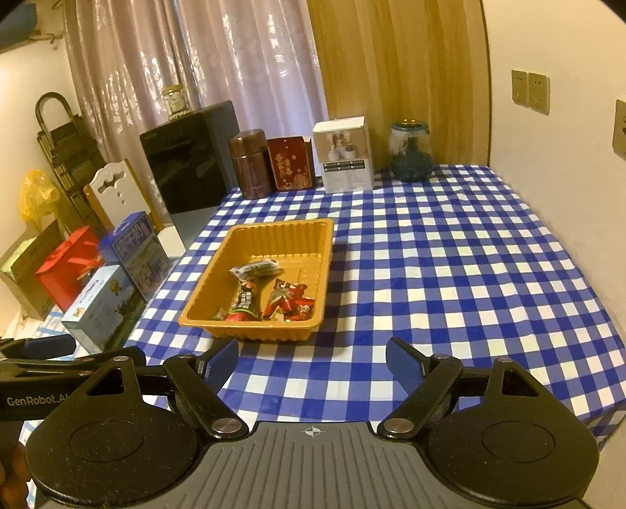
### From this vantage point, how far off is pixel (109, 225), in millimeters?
around 1239 millimeters

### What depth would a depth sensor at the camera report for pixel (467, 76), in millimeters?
around 620 millimeters

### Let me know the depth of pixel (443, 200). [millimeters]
around 662 millimeters

